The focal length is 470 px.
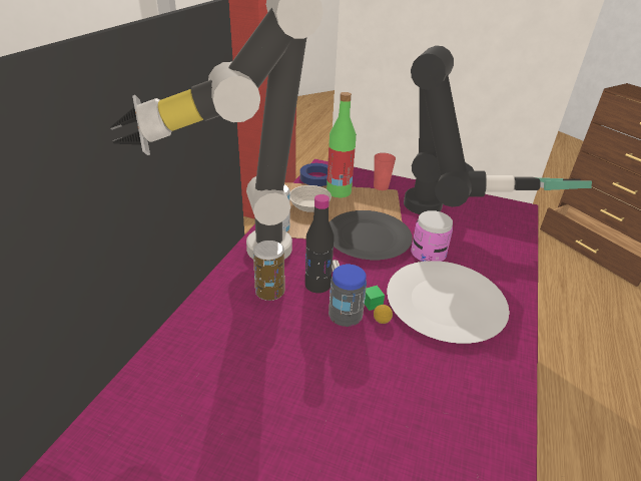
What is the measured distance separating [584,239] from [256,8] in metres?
1.955

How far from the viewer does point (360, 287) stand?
3.032 ft

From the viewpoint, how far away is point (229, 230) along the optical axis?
181.8cm

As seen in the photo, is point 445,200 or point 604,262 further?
point 604,262

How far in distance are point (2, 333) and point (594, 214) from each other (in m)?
2.597

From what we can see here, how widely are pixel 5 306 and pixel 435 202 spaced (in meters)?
1.070

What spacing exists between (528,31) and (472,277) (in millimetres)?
780

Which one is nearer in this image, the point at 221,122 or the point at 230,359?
the point at 230,359

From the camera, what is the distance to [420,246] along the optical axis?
3.766ft

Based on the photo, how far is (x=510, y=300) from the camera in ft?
3.508

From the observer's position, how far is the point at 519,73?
56.49 inches

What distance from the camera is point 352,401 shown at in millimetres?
835

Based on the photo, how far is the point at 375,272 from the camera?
1132 millimetres

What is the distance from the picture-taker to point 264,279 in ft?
3.270

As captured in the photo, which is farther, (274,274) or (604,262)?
(604,262)

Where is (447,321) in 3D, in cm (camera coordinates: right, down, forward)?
(27.0, 17.2, 100.1)

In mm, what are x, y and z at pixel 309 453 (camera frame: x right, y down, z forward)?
(-17, 341, 753)
